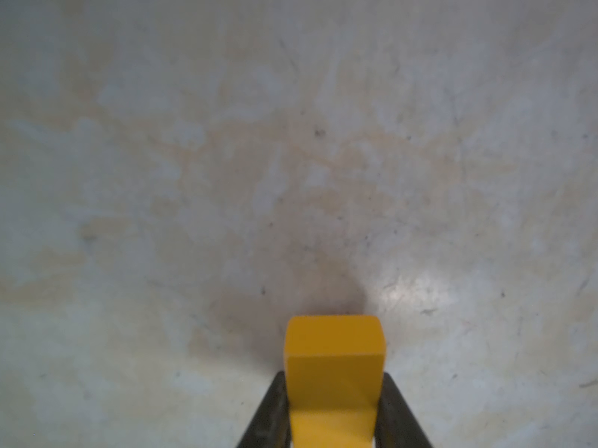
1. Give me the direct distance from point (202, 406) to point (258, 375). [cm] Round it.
They're about 3 centimetres apart.
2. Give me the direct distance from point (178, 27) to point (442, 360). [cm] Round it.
They're about 12 centimetres apart.
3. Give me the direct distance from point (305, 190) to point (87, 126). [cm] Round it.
They're about 6 centimetres apart.
